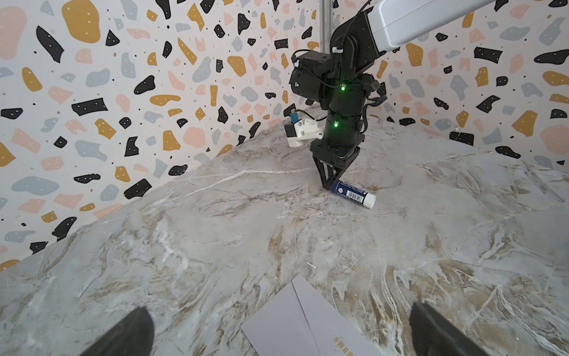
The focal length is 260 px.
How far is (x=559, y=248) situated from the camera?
1.287 ft

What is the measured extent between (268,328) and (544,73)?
0.696 metres

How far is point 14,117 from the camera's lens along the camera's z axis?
1.393 feet

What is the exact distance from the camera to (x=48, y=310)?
395 mm

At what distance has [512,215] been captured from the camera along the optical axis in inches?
17.60

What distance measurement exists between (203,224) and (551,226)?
59.5cm

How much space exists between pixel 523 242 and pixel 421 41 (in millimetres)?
491

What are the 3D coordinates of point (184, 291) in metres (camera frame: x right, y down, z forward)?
(-0.154, 0.162, 0.398)

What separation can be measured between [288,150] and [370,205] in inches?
10.41

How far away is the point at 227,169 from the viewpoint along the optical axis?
24.93 inches

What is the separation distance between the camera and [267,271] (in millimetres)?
409

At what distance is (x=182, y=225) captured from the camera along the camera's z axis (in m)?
0.504

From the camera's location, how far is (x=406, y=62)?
0.708 meters

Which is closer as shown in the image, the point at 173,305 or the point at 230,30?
the point at 173,305

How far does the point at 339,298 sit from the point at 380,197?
8.68 inches

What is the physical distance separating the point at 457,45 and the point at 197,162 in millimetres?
694

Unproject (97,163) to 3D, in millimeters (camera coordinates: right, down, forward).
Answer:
(-388, -27, 532)

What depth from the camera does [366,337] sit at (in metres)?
0.325

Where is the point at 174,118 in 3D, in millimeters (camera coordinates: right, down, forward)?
(-261, -131, 609)

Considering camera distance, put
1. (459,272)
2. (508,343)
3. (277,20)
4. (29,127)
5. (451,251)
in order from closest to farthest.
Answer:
(508,343) < (459,272) < (451,251) < (29,127) < (277,20)

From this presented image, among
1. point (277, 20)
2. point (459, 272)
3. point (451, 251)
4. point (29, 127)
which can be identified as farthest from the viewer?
point (277, 20)

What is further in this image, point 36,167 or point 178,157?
point 178,157

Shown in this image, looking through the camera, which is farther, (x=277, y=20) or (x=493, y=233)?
(x=277, y=20)
